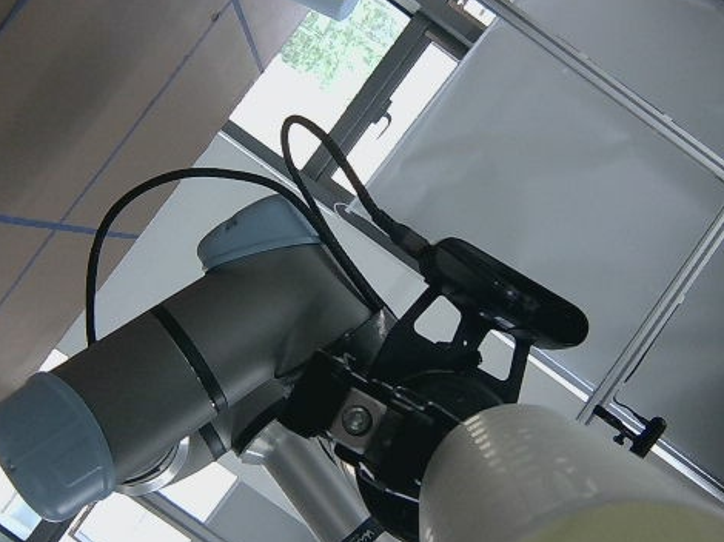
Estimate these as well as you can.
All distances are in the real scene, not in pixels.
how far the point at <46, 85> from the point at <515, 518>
About 0.690 metres, straight-line.
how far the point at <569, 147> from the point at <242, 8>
About 1.972 metres, straight-line.
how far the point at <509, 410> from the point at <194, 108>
About 1.039 metres, straight-line.
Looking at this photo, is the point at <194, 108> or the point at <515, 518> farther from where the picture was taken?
The point at <194, 108> lies farther out.
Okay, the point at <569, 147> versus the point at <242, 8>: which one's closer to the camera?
Looks like the point at <242, 8>.
